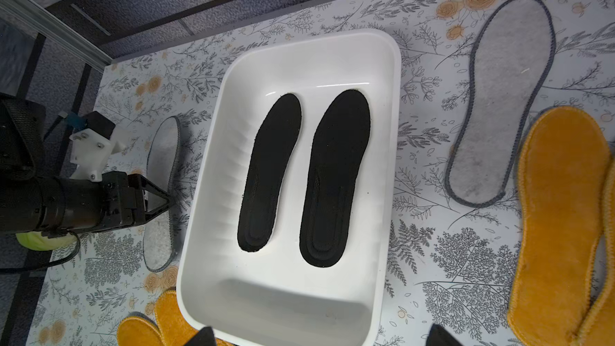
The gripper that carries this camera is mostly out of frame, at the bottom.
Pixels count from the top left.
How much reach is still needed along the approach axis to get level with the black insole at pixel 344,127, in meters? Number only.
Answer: 0.275
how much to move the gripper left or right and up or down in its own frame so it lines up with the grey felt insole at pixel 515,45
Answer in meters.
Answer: right 0.239 and up 0.126
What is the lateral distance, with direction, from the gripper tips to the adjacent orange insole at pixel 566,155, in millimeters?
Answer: right 257
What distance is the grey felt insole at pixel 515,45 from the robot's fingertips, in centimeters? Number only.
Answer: 38.6
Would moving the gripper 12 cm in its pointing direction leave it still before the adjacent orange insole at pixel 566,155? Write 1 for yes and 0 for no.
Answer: 1
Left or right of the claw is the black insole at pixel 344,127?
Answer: right
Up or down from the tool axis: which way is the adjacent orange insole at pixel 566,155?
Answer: up
